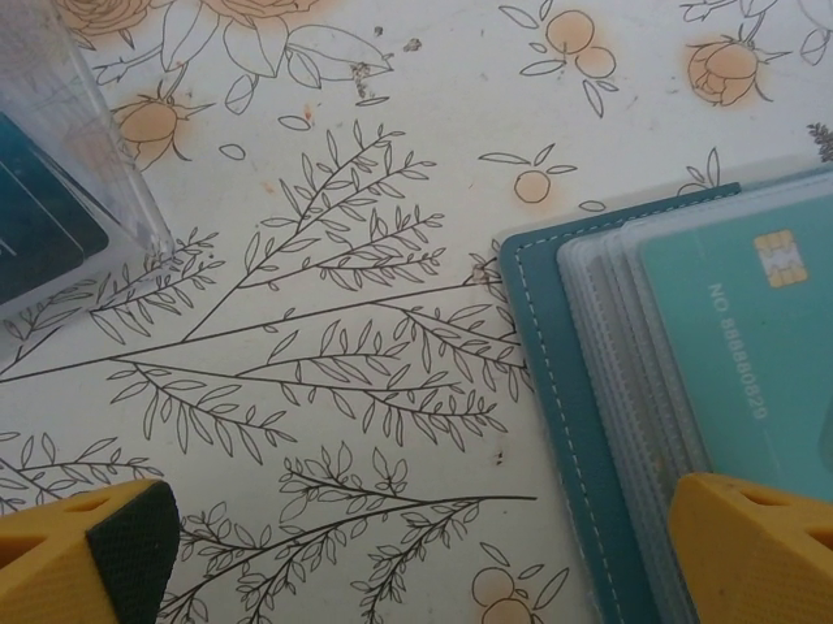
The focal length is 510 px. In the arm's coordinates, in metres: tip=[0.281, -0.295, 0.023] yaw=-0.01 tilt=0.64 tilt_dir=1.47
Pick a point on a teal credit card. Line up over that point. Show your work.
Teal credit card: at (742, 286)
Going straight down, the gripper lands at: (417, 491)
Gap right in the image: about 0.067 m
Gap up in the image: about 0.040 m
Image right, in the arm's axes = (cos(yaw), sin(yaw)) = (cos(-0.01), sin(-0.01)) = (1.000, -0.010)
Image up, in the arm's axes = (-sin(yaw), cos(yaw)) = (0.010, 1.000)
Move = gap right * image right + gap up * image up = 0.067 * (1.000, -0.010) + 0.040 * (0.010, 1.000) = (0.067, 0.039) m
Target = tip + move = (0.281, -0.295) + (0.067, 0.039) = (0.348, -0.256) m
Distance to move = sqrt(0.067^2 + 0.039^2) = 0.078 m
Already lined up (within 0.02 m)? 0.078 >= 0.02, so no
